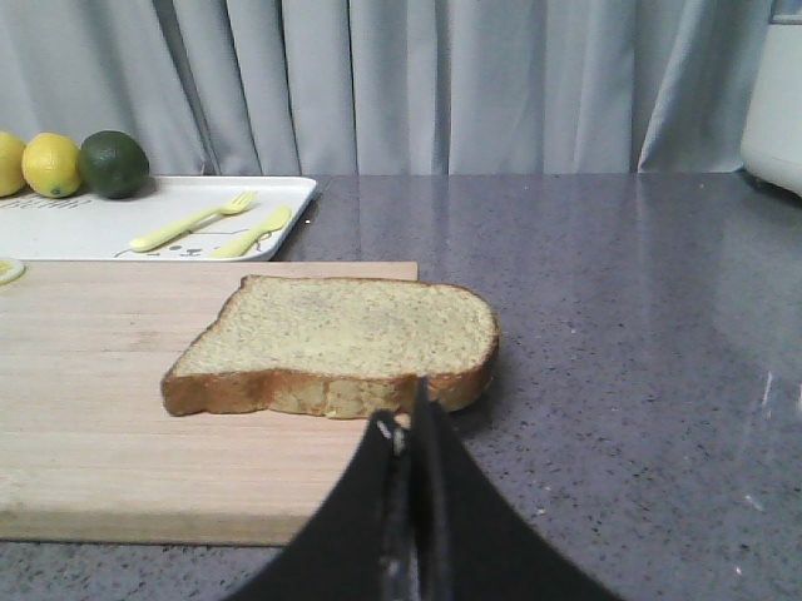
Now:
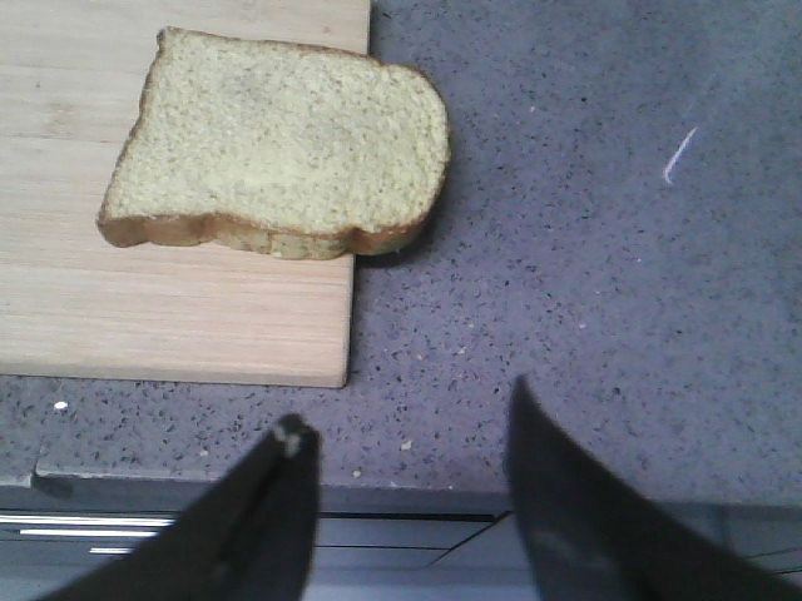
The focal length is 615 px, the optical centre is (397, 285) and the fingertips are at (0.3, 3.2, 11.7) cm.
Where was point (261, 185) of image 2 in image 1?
[320, 352]
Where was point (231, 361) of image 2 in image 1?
[274, 501]
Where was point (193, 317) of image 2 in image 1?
[240, 466]
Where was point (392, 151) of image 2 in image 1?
[443, 329]
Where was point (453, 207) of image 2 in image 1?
[509, 396]
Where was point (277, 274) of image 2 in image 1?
[331, 431]
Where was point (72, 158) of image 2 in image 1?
[148, 362]
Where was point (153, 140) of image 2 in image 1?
[226, 331]
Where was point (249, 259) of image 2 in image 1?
[304, 421]
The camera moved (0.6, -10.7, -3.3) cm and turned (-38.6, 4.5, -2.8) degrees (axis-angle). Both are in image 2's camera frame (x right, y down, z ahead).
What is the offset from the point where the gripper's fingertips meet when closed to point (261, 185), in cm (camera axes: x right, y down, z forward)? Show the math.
In image 1: (320, 352)
Lens distortion: small
Without the rotation = (320, 352) rotated by (38.6, -4.5, 2.8) degrees = (258, -114)
Disparity in y = -114 - 185 = -299 px
Pixels from centre = -114 - 285 = -399 px
Depth = (focal length * move down - pixels from centre * move ahead) / disparity = (615 * (-10.7) - (-399) * (-3.3)) / (-299) = (-6580.5 - 1316.7) / (-299) = -7897.2 / (-299) = 26.4 cm
Right of the camera = (x - centre x) * depth / focal length = (261 - 397) * 26.4 / 615 = -5.8 cm
Down from the camera = (y - centre y) * depth / focal length = (185 - 285) * 26.4 / 615 = -4.3 cm
From the fingertips = (right, down, depth) - fingertips = (-5.8, -4.3, 26.4) - (0.3, 3.2, 11.7) = (-6.1, -7.5, 14.7) cm
Between the fingers? no
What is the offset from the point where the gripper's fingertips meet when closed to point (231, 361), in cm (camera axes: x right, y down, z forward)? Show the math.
In image 1: (274, 501)
Lens distortion: small
Without the rotation = (274, 501) rotated by (38.6, -4.5, 2.8) degrees = (221, 62)
Disparity in y = 62 - 361 = -299 px
Pixels from centre = 62 - 285 = -223 px
Depth = (focal length * move down - pixels from centre * move ahead) / disparity = (615 * (-10.7) - (-223) * (-3.3)) / (-299) = (-6580.5 - 735.9) / (-299) = -7316.4 / (-299) = 24.5 cm
Right of the camera = (x - centre x) * depth / focal length = (231 - 397) * 24.5 / 615 = -6.6 cm
Down from the camera = (y - centre y) * depth / focal length = (361 - 285) * 24.5 / 615 = 3.0 cm
From the fingertips = (right, down, depth) - fingertips = (-6.6, 3.0, 24.5) - (0.3, 3.2, 11.7) = (-6.9, -0.2, 12.8) cm
Between the fingers? no
